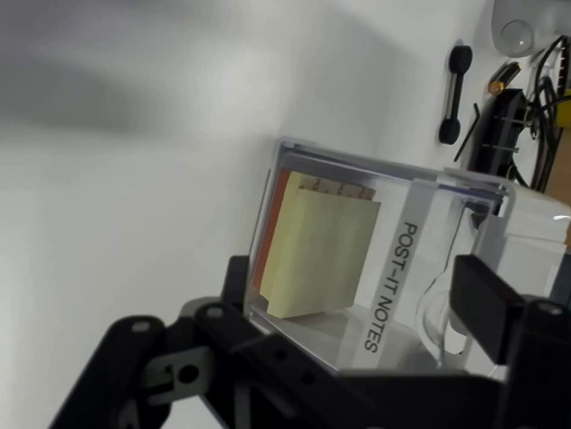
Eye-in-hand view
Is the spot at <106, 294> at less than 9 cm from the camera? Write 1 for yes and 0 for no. 0
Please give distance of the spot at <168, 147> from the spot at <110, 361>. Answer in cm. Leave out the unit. 13.0
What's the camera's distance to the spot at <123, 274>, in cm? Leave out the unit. 21.0
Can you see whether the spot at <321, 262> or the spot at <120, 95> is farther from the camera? spot at <321, 262>
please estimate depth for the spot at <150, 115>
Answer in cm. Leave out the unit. 19.7
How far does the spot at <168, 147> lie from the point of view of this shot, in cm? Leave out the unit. 20.8
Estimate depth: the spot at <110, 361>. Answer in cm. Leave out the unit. 9.6
